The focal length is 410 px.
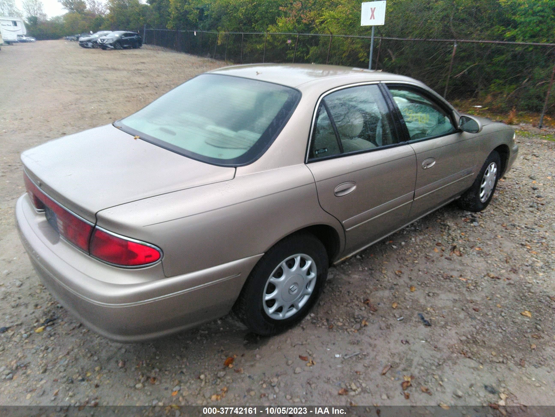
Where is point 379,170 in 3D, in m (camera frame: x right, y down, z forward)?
(0.75, -0.28, 3.05)

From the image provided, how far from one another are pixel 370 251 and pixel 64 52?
32478 mm

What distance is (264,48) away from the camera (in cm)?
1939

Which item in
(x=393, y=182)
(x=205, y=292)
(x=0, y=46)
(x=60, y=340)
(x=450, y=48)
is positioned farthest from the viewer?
(x=0, y=46)

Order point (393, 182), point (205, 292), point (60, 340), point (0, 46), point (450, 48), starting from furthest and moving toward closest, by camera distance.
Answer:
point (0, 46), point (450, 48), point (393, 182), point (60, 340), point (205, 292)

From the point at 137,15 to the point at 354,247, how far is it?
46071 millimetres

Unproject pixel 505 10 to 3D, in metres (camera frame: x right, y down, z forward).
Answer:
(5.83, -5.07, 10.55)

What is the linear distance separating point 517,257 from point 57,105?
1033 cm

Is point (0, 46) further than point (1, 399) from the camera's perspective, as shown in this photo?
Yes

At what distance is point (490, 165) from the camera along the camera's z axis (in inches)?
179

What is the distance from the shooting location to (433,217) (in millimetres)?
4621

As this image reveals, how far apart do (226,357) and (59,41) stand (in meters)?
59.5

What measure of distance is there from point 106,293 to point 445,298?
252 cm

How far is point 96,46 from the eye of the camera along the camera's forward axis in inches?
1312

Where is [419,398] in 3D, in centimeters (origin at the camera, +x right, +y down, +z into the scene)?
(82, 110, 238)

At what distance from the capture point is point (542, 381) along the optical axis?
2.51 meters

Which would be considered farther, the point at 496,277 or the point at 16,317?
the point at 496,277

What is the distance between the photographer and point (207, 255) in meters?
2.13

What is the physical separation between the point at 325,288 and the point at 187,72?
1783 centimetres

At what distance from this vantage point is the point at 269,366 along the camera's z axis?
258 centimetres

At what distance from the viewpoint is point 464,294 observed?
3322 millimetres

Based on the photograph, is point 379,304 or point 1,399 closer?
point 1,399

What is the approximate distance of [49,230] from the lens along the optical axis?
2.44 meters
